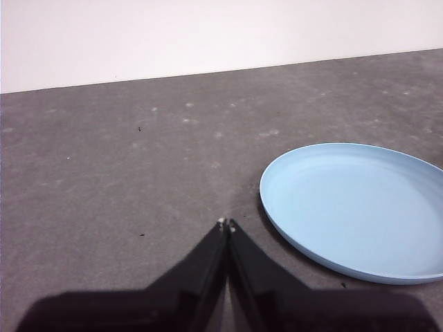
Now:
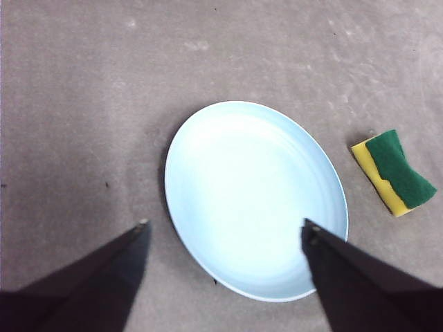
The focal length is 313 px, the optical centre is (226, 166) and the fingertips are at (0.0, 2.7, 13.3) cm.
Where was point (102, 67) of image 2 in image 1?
[202, 159]
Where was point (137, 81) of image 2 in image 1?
[228, 161]
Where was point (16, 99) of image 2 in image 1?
[147, 187]
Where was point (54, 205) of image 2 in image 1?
[179, 241]
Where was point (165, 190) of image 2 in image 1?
[268, 216]
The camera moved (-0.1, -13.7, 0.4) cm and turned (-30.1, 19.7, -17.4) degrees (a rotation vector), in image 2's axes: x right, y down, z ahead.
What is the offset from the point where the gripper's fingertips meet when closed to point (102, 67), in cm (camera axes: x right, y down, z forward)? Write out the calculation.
In image 1: (202, 159)
Lens distortion: small
With the camera's turn undone = (202, 159) rotated by (30.1, -19.7, 17.4) degrees = (104, -64)
Disparity in y = -64 − 67 = -131 px
Pixels from centre = -64 − 166 = -230 px
Depth = (focal length × move down − pixels from centre × move ahead) ÷ disparity = (313 × (-13.7) − (-230) × 0.4) ÷ (-131) = (-4288.1 − (-92)) ÷ (-131) = -4196.1 ÷ (-131) = 32.0 cm
Right of the camera = (x − centre x) × depth ÷ focal length = (102 − 226) × 32.0 ÷ 313 = -12.7 cm
Down from the camera = (y − centre y) × depth ÷ focal length = (67 − 166) × 32.0 ÷ 313 = -10.1 cm
Offset = (right, down, depth) − fingertips = (-12.7, -10.1, 32.0) − (0.0, 2.7, 13.3) = (-12.7, -12.8, 18.7) cm
Would closing now pinch that exact spot? no
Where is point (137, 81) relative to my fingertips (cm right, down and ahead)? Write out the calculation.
In image 1: (228, 161)
Lens distortion: small
With the camera's turn undone = (228, 161) rotated by (30.1, -19.7, 17.4) degrees = (137, -46)
Disparity in y = -46 − 81 = -127 px
Pixels from centre = -46 − 166 = -212 px
Depth = (focal length × move down − pixels from centre × move ahead) ÷ disparity = (313 × (-13.7) − (-212) × 0.4) ÷ (-127) = (-4288.1 − (-84.8)) ÷ (-127) = -4203.3 ÷ (-127) = 33.1 cm
Right of the camera = (x − centre x) × depth ÷ focal length = (137 − 226) × 33.1 ÷ 313 = -9.4 cm
Down from the camera = (y − centre y) × depth ÷ focal length = (81 − 166) × 33.1 ÷ 313 = -9.0 cm
Offset = (right, down, depth) − fingertips = (-9.4, -9.0, 33.1) − (0.0, 2.7, 13.3) = (-9.4, -11.7, 19.8) cm
Would closing now pinch that exact spot? no
